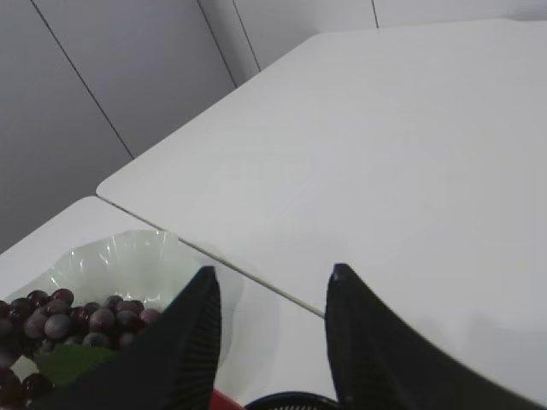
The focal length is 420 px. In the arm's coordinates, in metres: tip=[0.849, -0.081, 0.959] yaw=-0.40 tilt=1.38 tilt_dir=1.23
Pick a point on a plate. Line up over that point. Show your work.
Plate: at (129, 260)
Going straight down, the gripper lands: below the picture
Offset right in the picture ≈ -0.195 m
Offset up in the picture ≈ 0.220 m
Picture right, in the arm's axes = (cos(yaw), sin(yaw)) = (cos(-0.40), sin(-0.40)) = (0.921, -0.389)
Picture up, in the arm's axes = (-sin(yaw), cos(yaw)) = (0.389, 0.921)
Move = offset right * picture right + offset up * picture up = -0.195 * (0.921, -0.389) + 0.220 * (0.389, 0.921) = (-0.094, 0.278) m
Goal = tip + move = (0.849, -0.081) + (-0.094, 0.278) = (0.755, 0.197) m
Length of the move = sqrt((-0.094)^2 + 0.278^2) = 0.293 m
Lined up already (within 0.02 m)? 0.293 >= 0.02, so no
